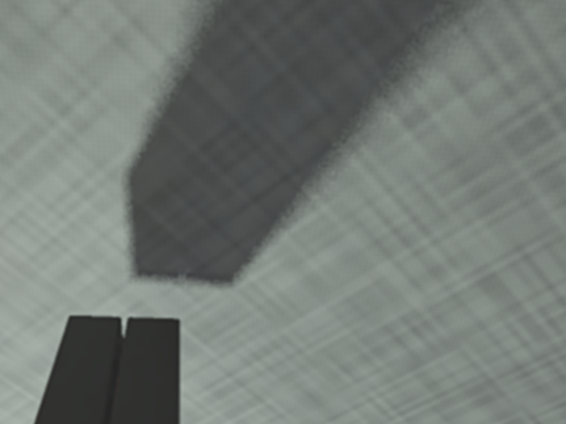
<question>what sideways move puts the gripper in line with pixel x=180, y=104 in centimeters?</question>
<answer>right 0.9 cm</answer>
<question>State whether pixel x=343, y=368 appears left or right of the gripper.</question>
<answer>right</answer>
<question>What distance separates pixel x=180, y=104 from the camera in centimeters?</question>
<answer>11.1 cm</answer>
<question>How far in the gripper's pointing direction does pixel x=343, y=368 lie beyond the fingertips in centimeters?</question>
<answer>1.5 cm</answer>
